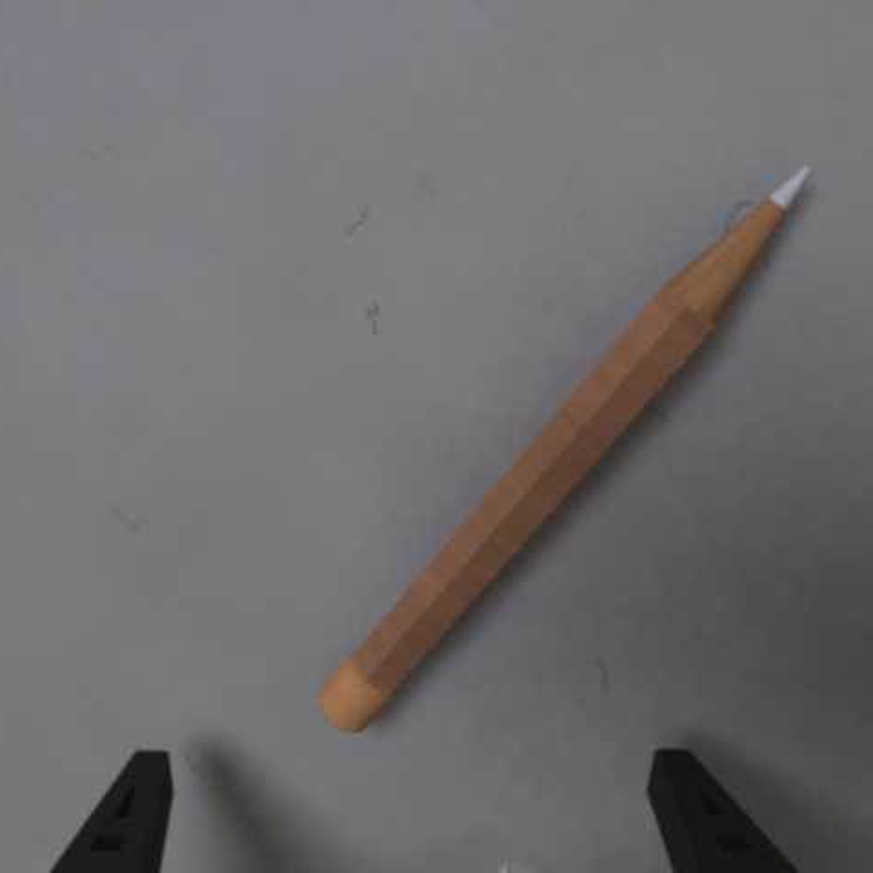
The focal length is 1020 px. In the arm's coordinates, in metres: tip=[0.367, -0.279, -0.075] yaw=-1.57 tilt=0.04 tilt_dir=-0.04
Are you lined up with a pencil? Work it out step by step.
Pencil: pixel (551, 464)
Spot straight below the gripper: (404, 710)
Error right in the image ≈ 0.017 m
Error up in the image ≈ 0.049 m
Image right, in the arm's axes = (cos(yaw), sin(yaw)) = (cos(-1.57), sin(-1.57)) = (0.001, -1.000)
Image up, in the arm's axes = (-sin(yaw), cos(yaw)) = (1.000, 0.001)
Move = error right × image right + error up × image up = 0.017 × (0.001, -1.000) + 0.049 × (1.000, 0.001) = (0.049, -0.017) m
New position = tip + move = (0.367, -0.279) + (0.049, -0.017) = (0.416, -0.296) m
Length of the move = √(0.049² + (-0.017)²) = 0.052 m
Lined up (within 0.02 m)? 0.052 ≥ 0.02, so no
